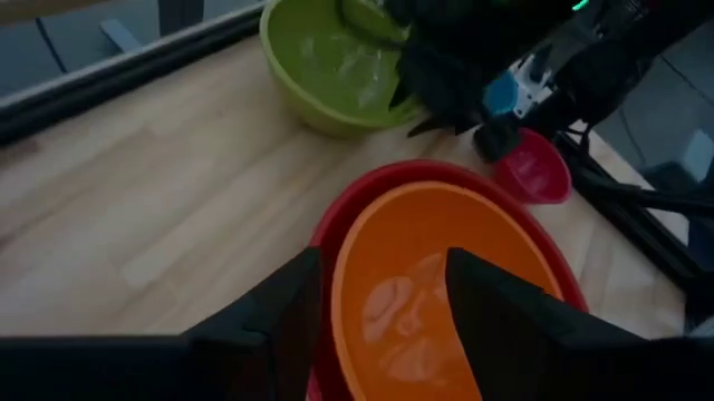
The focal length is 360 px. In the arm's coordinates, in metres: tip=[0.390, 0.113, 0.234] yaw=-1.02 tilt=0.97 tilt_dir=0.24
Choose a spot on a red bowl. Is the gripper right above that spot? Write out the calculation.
Red bowl: pixel (403, 173)
Going straight down, the gripper lands at: (257, 366)
Gap right in the image ≈ 0.082 m
Gap up in the image ≈ 0.142 m
Image right, in the arm's axes = (cos(yaw), sin(yaw)) = (cos(-1.02), sin(-1.02)) = (0.523, -0.852)
Image up, in the arm's axes = (-sin(yaw), cos(yaw)) = (0.852, 0.523)
Move = gap right · image right + gap up · image up = 0.082 · (0.523, -0.852) + 0.142 · (0.852, 0.523) = (0.164, 0.004) m
Goal = tip + move = (0.390, 0.113) + (0.164, 0.004) = (0.554, 0.117) m
Length of the move = √(0.164² + 0.004²) = 0.164 m
Lined up (within 0.02 m)? 0.164 ≥ 0.02, so no
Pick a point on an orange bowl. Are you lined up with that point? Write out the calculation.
Orange bowl: pixel (397, 345)
Going straight down, the gripper lands at: (257, 366)
Gap right in the image ≈ 0.107 m
Gap up in the image ≈ 0.018 m
Image right, in the arm's axes = (cos(yaw), sin(yaw)) = (cos(-1.02), sin(-1.02)) = (0.523, -0.852)
Image up, in the arm's axes = (-sin(yaw), cos(yaw)) = (0.852, 0.523)
Move = gap right · image right + gap up · image up = 0.107 · (0.523, -0.852) + 0.018 · (0.852, 0.523) = (0.071, -0.082) m
Goal = tip + move = (0.390, 0.113) + (0.071, -0.082) = (0.461, 0.031) m
Length of the move = √(0.071² + (-0.082)²) = 0.108 m
Lined up (within 0.02 m)? 0.108 ≥ 0.02, so no
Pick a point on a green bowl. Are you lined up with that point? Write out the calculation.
Green bowl: pixel (333, 71)
Going straight down, the gripper lands at: (257, 366)
Gap right in the image ≈ 0.032 m
Gap up in the image ≈ 0.315 m
Image right, in the arm's axes = (cos(yaw), sin(yaw)) = (cos(-1.02), sin(-1.02)) = (0.523, -0.852)
Image up, in the arm's axes = (-sin(yaw), cos(yaw)) = (0.852, 0.523)
Move = gap right · image right + gap up · image up = 0.032 · (0.523, -0.852) + 0.315 · (0.852, 0.523) = (0.285, 0.137) m
Goal = tip + move = (0.390, 0.113) + (0.285, 0.137) = (0.675, 0.250) m
Length of the move = √(0.285² + 0.137²) = 0.316 m
Lined up (within 0.02 m)? 0.316 ≥ 0.02, so no
